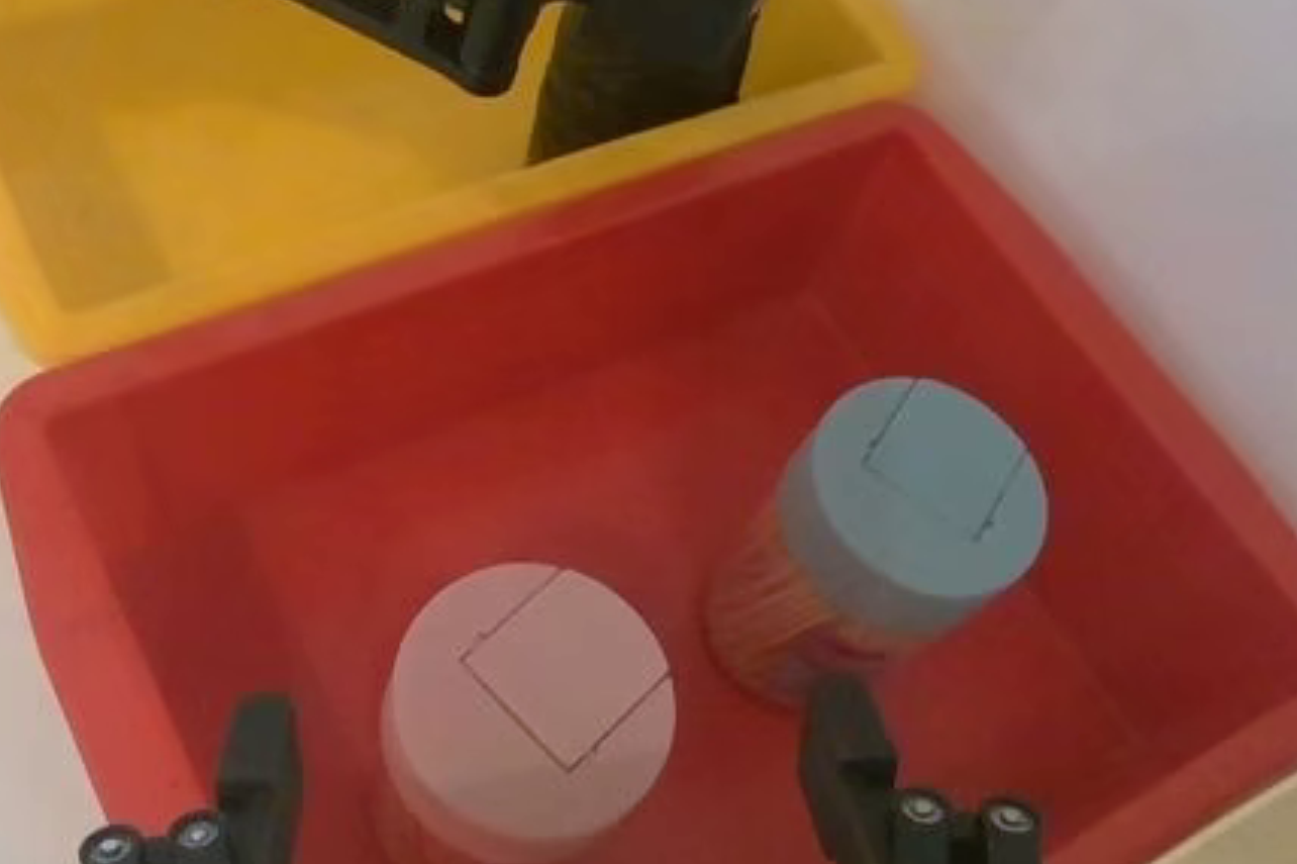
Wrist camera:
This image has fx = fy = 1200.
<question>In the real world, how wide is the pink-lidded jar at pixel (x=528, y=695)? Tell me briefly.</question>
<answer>The span of the pink-lidded jar at pixel (x=528, y=695) from edge to edge is 5 cm.</answer>
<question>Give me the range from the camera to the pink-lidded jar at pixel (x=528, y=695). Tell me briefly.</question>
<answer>The pink-lidded jar at pixel (x=528, y=695) is at a depth of 20 cm.</answer>
